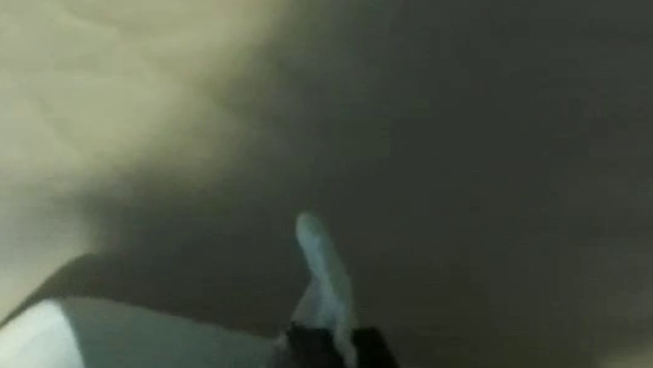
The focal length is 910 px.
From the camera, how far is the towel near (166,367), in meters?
0.201 meters
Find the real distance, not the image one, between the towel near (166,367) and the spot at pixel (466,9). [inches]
4.2 inches
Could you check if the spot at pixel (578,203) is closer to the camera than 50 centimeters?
yep
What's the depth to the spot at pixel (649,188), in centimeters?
22.6 centimeters
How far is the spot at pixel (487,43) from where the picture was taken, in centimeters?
21.9 centimeters
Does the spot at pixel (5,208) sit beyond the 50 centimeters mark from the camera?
nope
